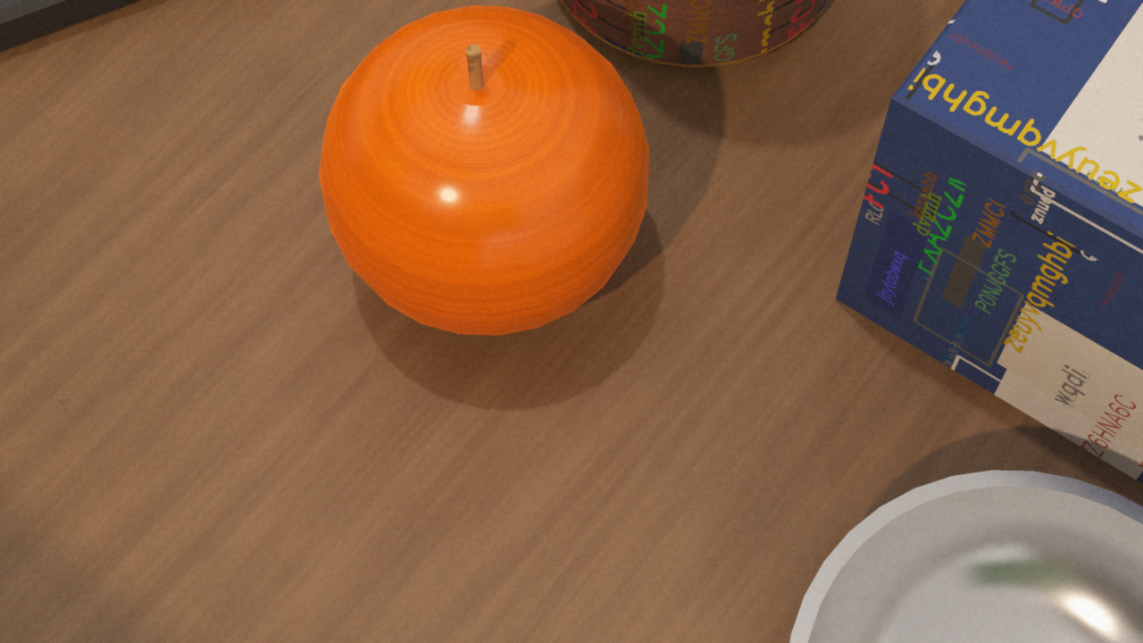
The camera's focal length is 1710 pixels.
What's the z-distance of the surface at x=719, y=441 from the camera (centimetres)? Number only.
33.1
What's the z-distance of the surface at x=1060, y=398 from the camera (centimetres)? Number only.
32.0
Based on this photo, what's the distance between the surface at x=980, y=388 and the surface at x=52, y=493 (centimetres)? Number only.
18.1
What's the as-the-crow-flies distance from the surface at x=719, y=441 to the surface at x=329, y=621 (centimetres)? Number only.
8.1
Does the surface at x=52, y=493 fall at a range of less than 50 cm from the camera?
Yes.
